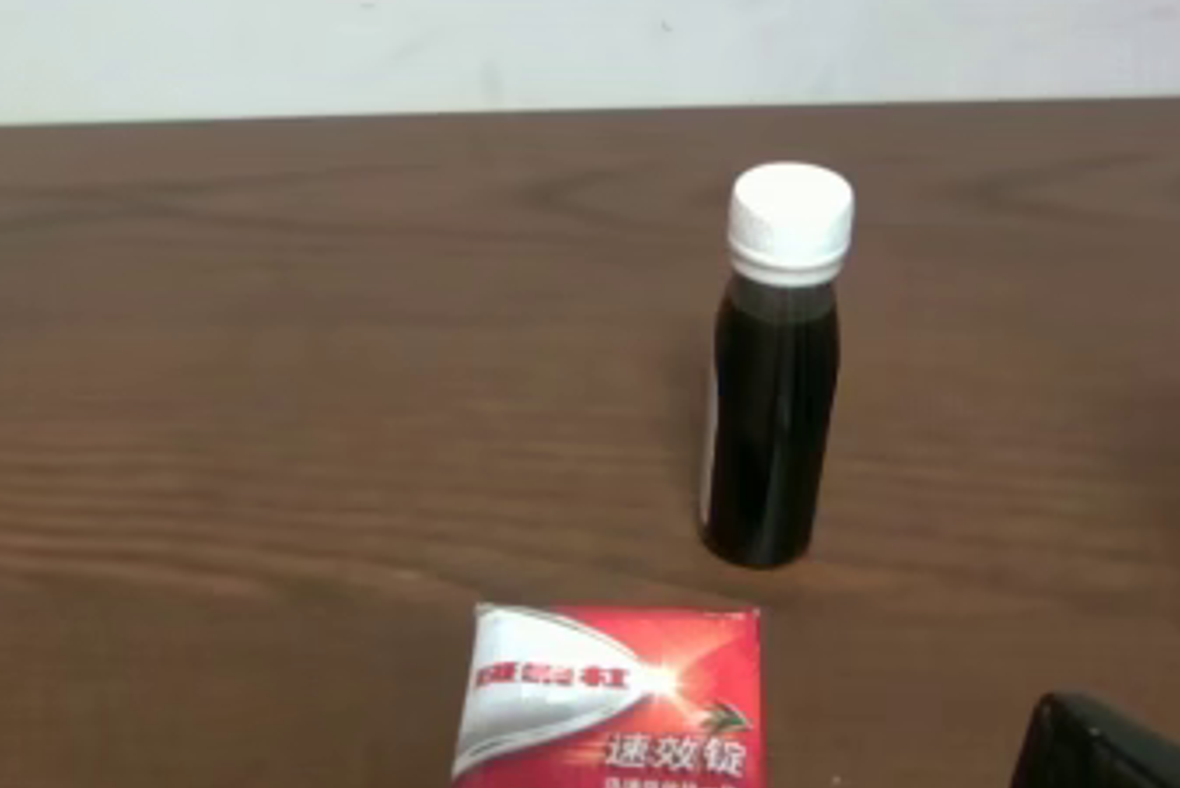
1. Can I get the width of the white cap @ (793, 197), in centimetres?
2.8
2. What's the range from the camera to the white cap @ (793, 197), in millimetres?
274
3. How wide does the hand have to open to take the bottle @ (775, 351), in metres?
0.031
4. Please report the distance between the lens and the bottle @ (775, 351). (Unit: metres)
0.292
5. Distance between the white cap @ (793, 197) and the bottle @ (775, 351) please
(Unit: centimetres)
4.1
